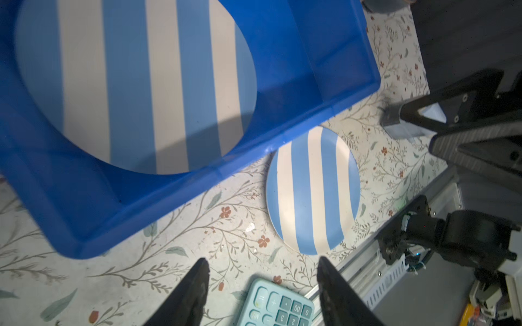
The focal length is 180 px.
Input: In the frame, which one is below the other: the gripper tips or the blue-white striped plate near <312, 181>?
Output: the gripper tips
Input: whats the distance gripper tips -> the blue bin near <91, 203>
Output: approximately 15.1 centimeters
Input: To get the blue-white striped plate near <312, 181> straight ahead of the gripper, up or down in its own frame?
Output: down
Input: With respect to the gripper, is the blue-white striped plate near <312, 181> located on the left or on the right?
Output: right
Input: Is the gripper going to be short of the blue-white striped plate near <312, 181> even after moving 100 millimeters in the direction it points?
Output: yes
